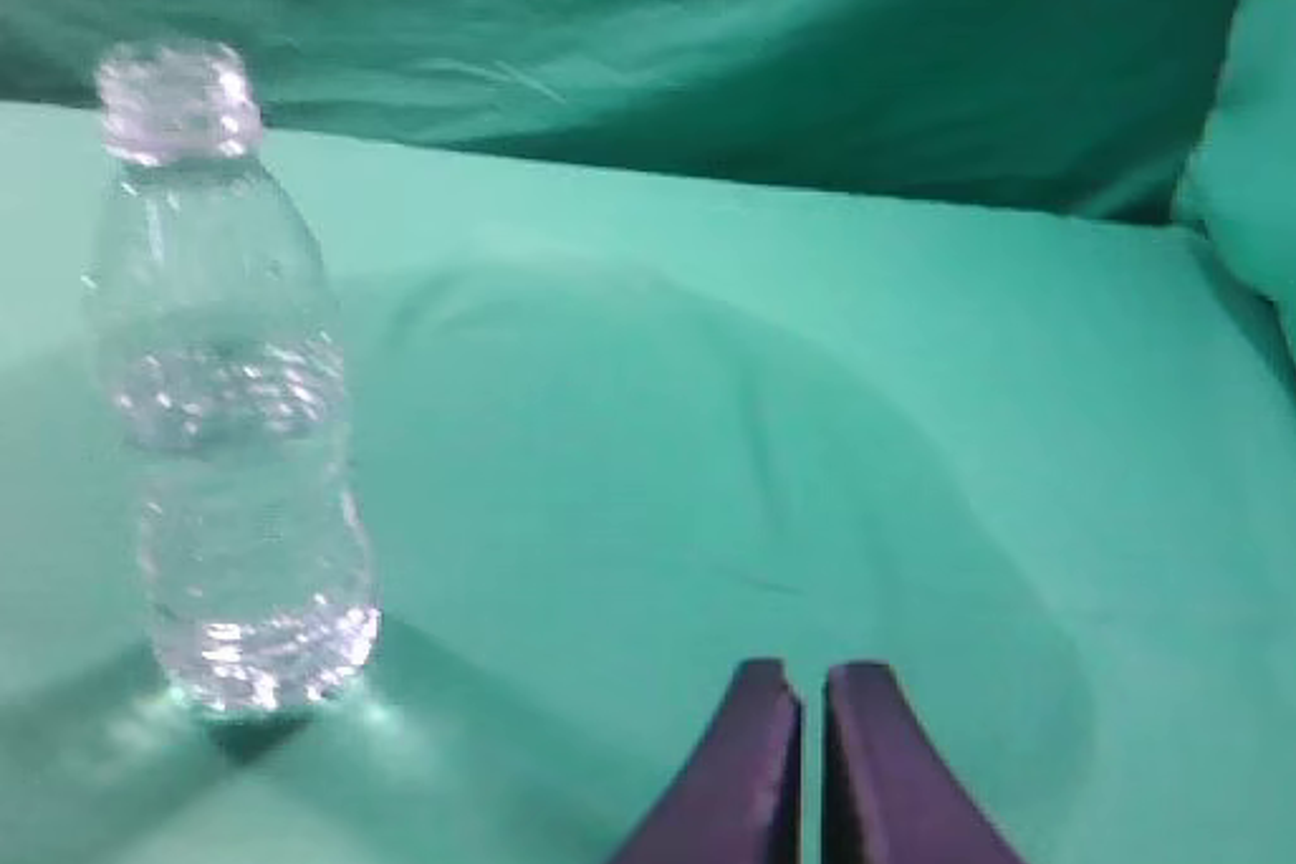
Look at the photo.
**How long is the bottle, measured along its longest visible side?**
18 cm

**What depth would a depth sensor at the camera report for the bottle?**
28 cm

